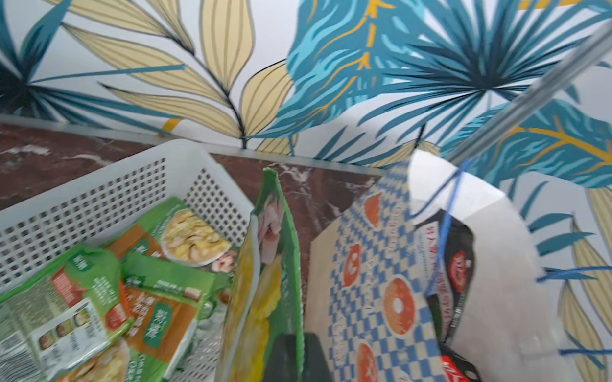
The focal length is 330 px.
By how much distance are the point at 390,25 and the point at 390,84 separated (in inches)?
4.82

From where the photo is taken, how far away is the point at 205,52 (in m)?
0.474

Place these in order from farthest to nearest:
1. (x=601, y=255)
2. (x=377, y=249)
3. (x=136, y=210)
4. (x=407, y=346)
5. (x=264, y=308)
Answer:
(x=601, y=255), (x=136, y=210), (x=377, y=249), (x=407, y=346), (x=264, y=308)

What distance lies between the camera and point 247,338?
0.120 metres

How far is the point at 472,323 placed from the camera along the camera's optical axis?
47.4cm

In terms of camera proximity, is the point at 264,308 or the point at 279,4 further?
the point at 279,4

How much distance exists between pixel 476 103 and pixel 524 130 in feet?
0.403

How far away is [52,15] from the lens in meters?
0.384

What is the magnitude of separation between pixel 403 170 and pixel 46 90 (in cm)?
52.2

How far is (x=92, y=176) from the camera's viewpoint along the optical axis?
0.381 meters

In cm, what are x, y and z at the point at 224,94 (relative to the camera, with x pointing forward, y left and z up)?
(54.8, 14.0, 15.7)

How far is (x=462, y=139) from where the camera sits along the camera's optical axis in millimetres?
815

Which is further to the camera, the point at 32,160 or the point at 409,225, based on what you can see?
the point at 32,160

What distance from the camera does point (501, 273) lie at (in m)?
0.453

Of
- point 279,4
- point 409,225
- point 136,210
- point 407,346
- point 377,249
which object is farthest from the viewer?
point 136,210

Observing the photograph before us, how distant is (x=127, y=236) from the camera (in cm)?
46.0

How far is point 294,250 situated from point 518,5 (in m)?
0.620

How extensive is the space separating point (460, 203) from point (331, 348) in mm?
260

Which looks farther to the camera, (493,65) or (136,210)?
(493,65)

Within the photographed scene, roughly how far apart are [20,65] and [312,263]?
51.3 cm

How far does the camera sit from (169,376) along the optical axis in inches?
14.21

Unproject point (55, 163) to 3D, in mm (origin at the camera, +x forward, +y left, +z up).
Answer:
(471, 370, 40)

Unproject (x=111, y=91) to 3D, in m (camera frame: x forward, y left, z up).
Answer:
(0.494, 0.304, 0.147)
